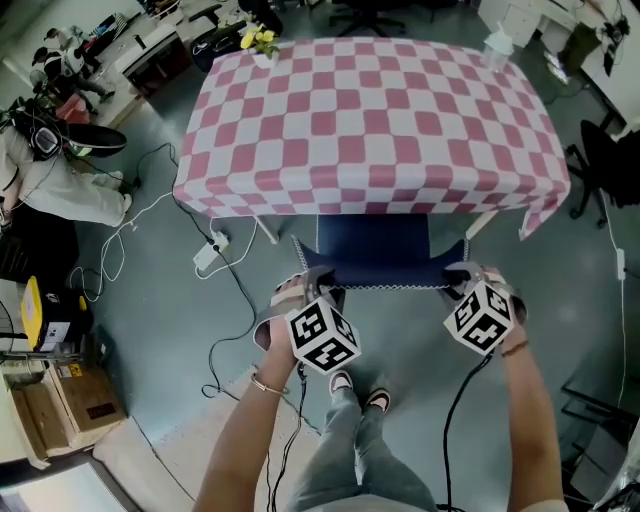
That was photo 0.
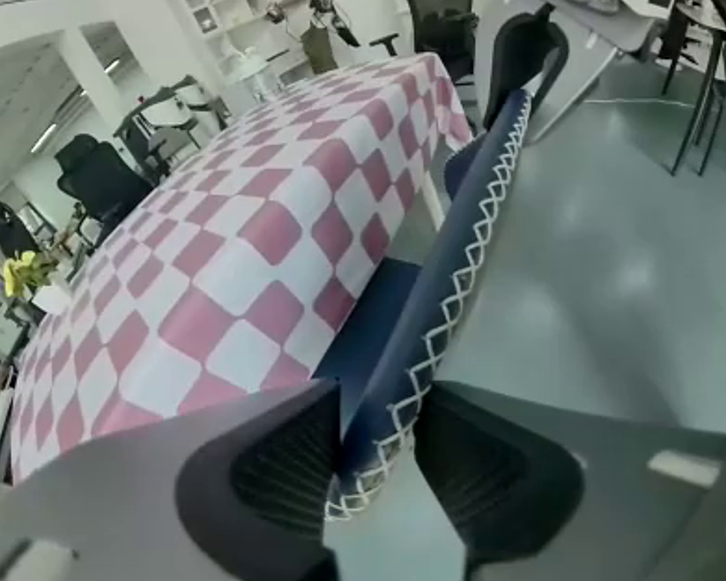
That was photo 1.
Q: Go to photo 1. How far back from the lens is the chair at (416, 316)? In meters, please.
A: 0.101 metres.
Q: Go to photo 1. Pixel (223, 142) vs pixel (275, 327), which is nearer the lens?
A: Pixel (275, 327).
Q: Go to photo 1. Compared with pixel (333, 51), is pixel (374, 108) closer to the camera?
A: Yes.
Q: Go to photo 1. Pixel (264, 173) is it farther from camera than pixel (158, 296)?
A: Yes.
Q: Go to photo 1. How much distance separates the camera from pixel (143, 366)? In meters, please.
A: 0.246 metres.
